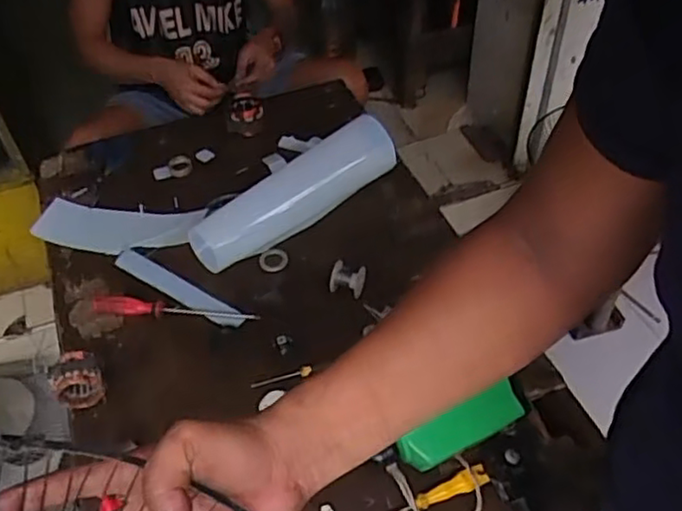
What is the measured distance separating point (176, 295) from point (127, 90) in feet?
2.400

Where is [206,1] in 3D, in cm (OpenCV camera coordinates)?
(-29.6, -55.8, 145.9)

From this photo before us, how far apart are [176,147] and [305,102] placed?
288 mm

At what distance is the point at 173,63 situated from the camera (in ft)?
4.484

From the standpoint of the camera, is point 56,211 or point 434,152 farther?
point 434,152

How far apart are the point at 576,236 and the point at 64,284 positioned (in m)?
0.888

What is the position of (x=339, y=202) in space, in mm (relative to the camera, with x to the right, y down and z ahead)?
(-2, -93, 1164)

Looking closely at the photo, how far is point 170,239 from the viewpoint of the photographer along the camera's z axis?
1.124m

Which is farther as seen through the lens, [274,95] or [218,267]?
[274,95]

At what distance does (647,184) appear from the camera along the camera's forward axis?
35.5 centimetres

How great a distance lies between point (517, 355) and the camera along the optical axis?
444 millimetres

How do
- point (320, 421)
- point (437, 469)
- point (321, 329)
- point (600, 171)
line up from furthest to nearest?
point (321, 329), point (437, 469), point (320, 421), point (600, 171)

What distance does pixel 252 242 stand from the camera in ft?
3.633

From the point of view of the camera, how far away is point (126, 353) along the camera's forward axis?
3.277 ft

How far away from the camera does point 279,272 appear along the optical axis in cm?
104.3

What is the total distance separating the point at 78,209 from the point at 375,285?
568mm

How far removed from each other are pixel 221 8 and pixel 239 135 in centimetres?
36.5

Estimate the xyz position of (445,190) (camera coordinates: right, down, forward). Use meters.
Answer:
(0.308, -0.193, 1.958)

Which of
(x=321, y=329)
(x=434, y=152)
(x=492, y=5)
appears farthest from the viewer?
(x=434, y=152)

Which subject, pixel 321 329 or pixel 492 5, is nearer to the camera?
pixel 321 329

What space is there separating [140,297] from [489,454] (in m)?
0.575

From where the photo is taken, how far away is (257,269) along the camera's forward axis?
3.428 feet

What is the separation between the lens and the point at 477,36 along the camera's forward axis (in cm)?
206.6
